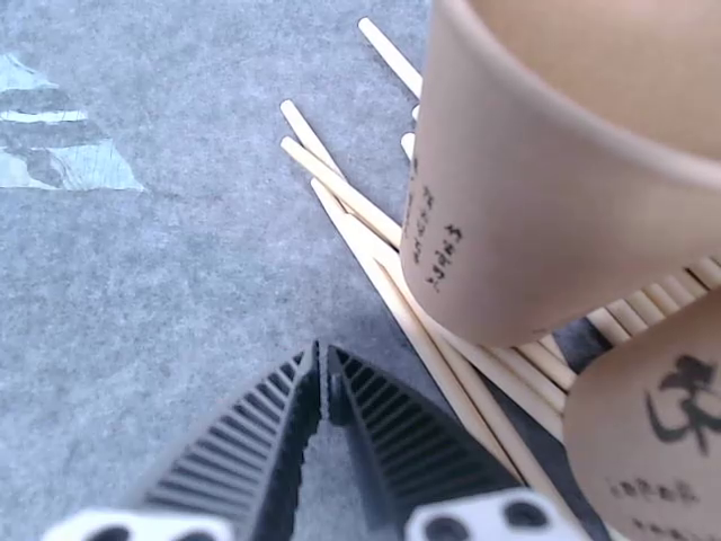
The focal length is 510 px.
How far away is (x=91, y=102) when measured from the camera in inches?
7.04

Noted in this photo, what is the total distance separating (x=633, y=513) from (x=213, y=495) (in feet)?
0.278

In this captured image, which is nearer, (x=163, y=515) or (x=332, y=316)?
(x=163, y=515)

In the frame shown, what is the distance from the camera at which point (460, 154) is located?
7.4 centimetres

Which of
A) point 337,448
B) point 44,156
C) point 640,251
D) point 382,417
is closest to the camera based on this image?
point 640,251

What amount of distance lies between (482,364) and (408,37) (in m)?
0.118

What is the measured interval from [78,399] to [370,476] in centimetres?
10.9

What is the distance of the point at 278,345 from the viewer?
0.156m

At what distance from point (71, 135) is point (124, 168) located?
0.023 m

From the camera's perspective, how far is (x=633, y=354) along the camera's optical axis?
0.353 ft

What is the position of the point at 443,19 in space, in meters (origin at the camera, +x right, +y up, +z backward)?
(0.010, 0.031, -0.063)

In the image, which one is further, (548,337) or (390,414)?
(548,337)

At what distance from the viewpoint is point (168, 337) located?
157 millimetres

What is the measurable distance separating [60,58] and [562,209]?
192 mm

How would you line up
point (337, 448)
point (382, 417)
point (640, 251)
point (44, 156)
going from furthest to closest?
point (44, 156), point (337, 448), point (382, 417), point (640, 251)

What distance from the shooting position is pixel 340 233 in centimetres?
16.5

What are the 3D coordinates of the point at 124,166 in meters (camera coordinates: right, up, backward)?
(-0.079, 0.035, -0.172)

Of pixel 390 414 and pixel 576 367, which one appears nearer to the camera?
pixel 390 414

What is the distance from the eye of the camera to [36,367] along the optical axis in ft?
0.509

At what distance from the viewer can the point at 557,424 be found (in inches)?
5.71

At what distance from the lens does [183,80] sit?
0.592 ft

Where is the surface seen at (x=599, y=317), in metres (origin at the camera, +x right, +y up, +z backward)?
(0.071, -0.014, -0.151)

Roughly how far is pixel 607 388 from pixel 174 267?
0.128 metres
